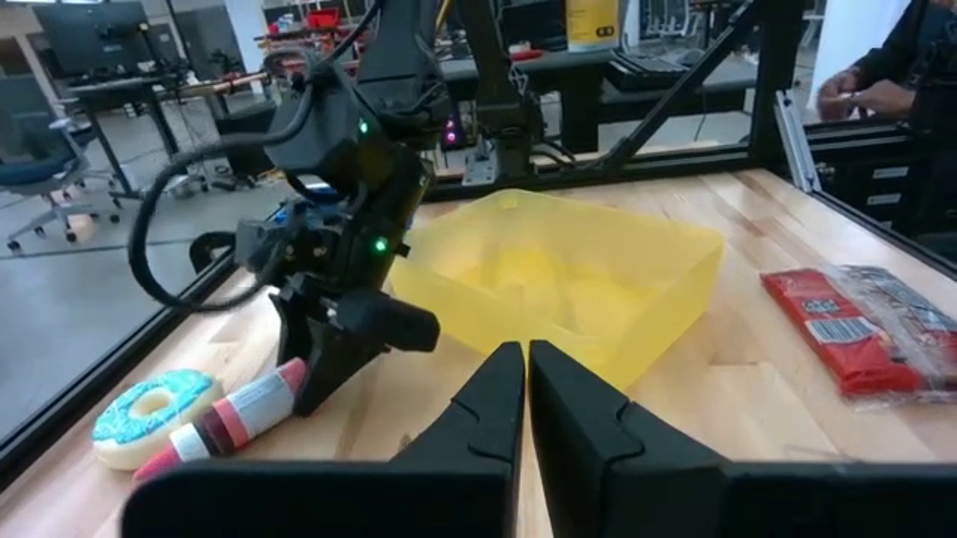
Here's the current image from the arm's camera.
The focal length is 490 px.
left/right distance from the fingertips to the yellow bin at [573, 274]
Options: left 0.082 meters | right 0.082 meters
right 0.082 meters
